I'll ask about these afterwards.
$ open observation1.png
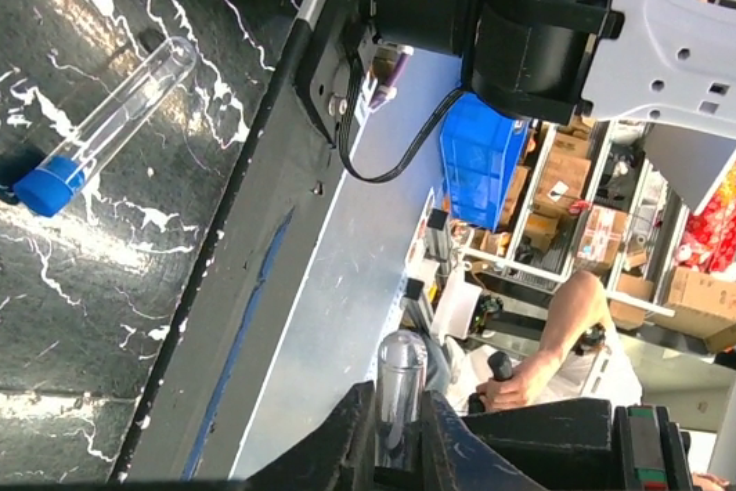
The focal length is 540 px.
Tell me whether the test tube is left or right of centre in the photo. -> left
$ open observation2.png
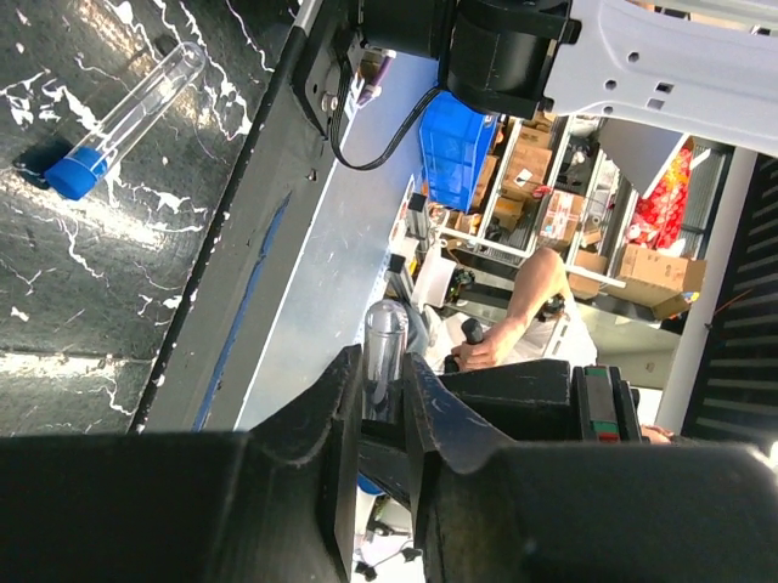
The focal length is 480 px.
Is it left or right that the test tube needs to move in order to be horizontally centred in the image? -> right
